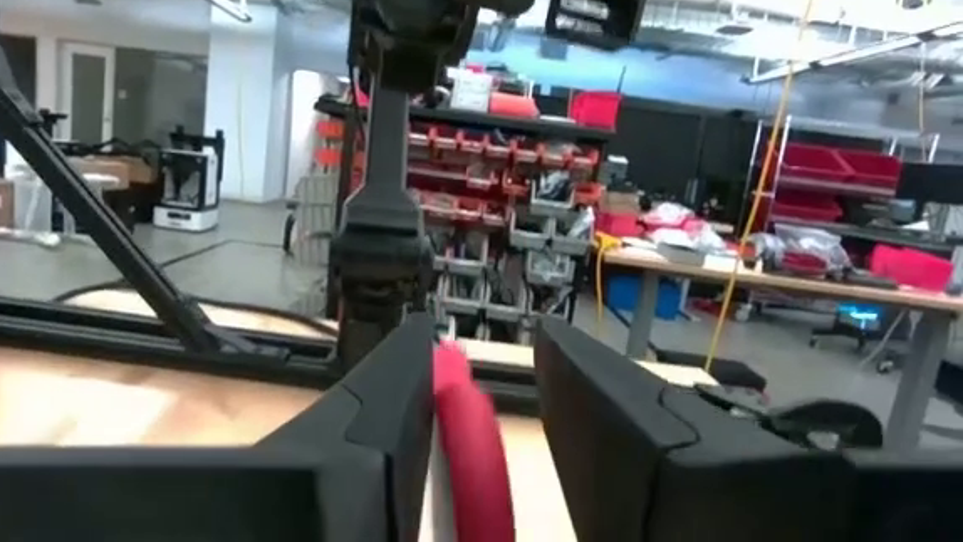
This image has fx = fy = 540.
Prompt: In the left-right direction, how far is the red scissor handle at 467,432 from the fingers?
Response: Left 0.4 cm.

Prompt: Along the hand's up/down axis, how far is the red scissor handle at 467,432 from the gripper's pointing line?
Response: Down 0.4 cm.

